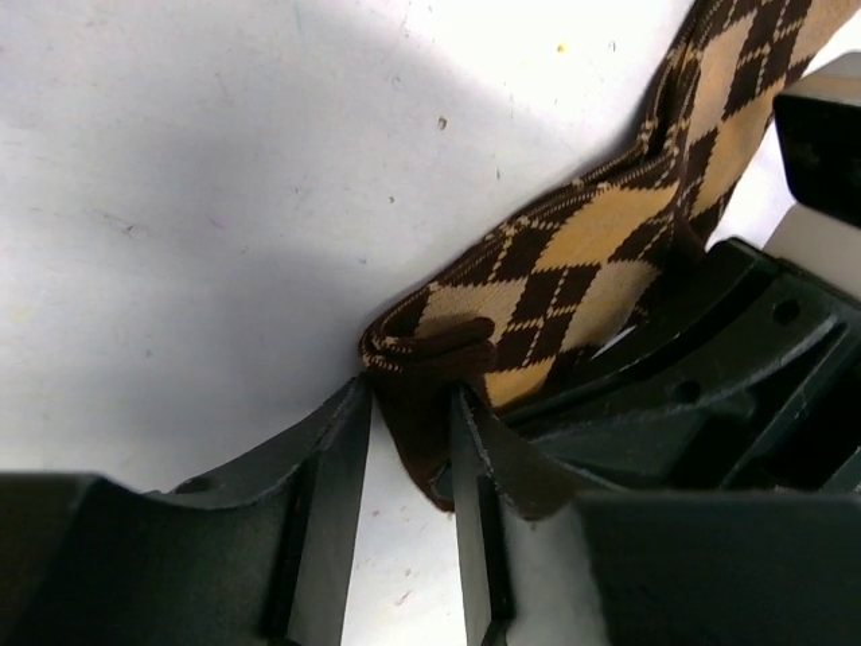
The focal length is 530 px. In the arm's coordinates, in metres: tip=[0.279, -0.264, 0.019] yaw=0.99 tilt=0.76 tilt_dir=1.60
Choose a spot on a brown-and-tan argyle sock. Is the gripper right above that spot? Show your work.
Brown-and-tan argyle sock: pixel (567, 272)
Where the gripper would land: (407, 389)
Error right in the image ≈ 0.061 m
Error up in the image ≈ 0.021 m
Image right, in the arm's axes = (cos(yaw), sin(yaw)) = (cos(0.99), sin(0.99)) = (0.549, 0.836)
Image up, in the arm's axes = (-sin(yaw), cos(yaw)) = (-0.836, 0.549)
Move = error right × image right + error up × image up = 0.061 × (0.549, 0.836) + 0.021 × (-0.836, 0.549) = (0.016, 0.063) m
New position = tip + move = (0.279, -0.264) + (0.016, 0.063) = (0.295, -0.201) m
Length of the move = √(0.016² + 0.063²) = 0.065 m
Lined up (within 0.02 m)? 0.065 ≥ 0.02, so no
